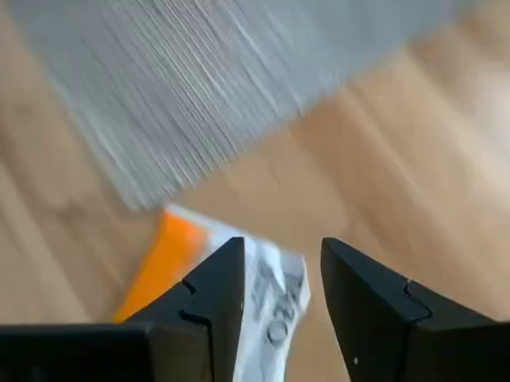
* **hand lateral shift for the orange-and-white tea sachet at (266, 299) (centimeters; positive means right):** -0.6
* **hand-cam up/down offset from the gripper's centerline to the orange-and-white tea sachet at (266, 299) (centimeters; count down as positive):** 5.1
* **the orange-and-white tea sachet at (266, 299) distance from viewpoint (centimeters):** 16.6
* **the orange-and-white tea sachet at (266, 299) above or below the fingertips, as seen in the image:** below
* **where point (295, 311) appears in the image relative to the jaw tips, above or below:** below
